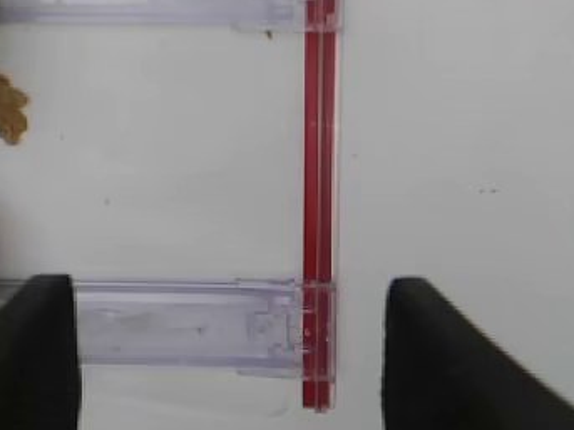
pixel (188, 231) z distance from camera = 11.7 inches
pixel (527, 87) z distance from camera = 10.9 inches
pixel (347, 415) z distance from camera = 12.8 inches
pixel (275, 286) z distance from camera = 12.0 inches
pixel (420, 415) z distance from camera = 4.2 inches
